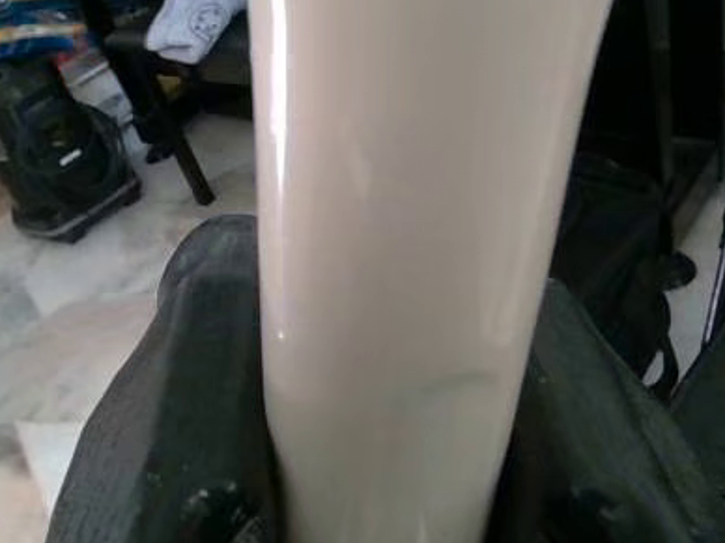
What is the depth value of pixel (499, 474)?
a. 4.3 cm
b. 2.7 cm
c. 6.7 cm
c. 6.7 cm

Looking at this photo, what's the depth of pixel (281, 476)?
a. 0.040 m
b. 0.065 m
b. 0.065 m

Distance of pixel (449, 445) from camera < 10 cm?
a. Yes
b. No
a. Yes

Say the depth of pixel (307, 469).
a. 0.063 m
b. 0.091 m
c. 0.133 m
a. 0.063 m

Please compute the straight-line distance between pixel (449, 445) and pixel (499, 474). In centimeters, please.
0.9 cm

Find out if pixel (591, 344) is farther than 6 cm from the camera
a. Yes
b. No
a. Yes

